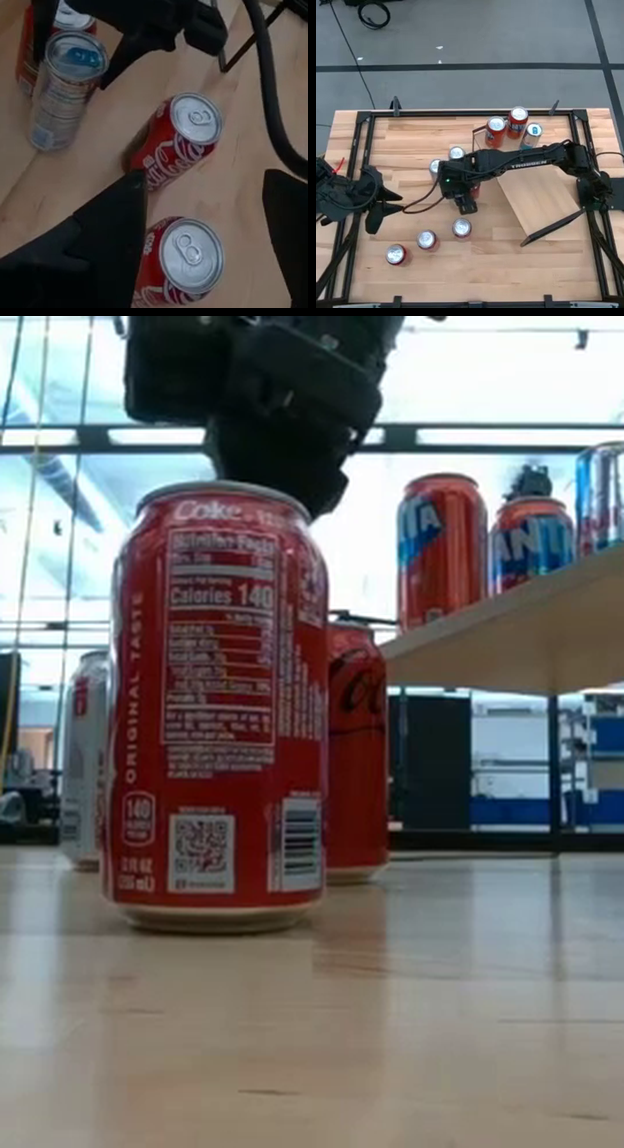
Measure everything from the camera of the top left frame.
The distance from the camera to the blue-tab can at 66,85 is 0.289 metres.
The blue-tab can at 66,85 has a width of 0.045 metres.
